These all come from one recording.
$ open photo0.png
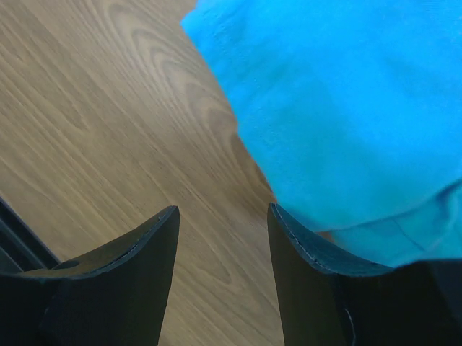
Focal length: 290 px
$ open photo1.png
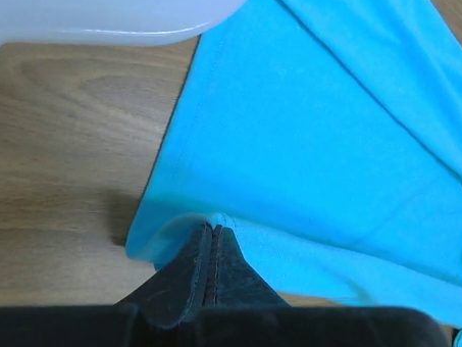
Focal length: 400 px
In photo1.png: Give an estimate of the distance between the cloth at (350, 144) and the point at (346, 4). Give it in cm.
9.0 cm
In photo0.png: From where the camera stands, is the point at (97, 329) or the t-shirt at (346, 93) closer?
the point at (97, 329)
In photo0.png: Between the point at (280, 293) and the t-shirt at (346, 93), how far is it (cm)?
9.8 cm
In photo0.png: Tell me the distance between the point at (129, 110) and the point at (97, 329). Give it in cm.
15.1 cm
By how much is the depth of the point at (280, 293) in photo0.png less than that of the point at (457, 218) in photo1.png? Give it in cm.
27.8 cm
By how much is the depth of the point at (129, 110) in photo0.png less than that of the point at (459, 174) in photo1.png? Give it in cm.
18.0 cm
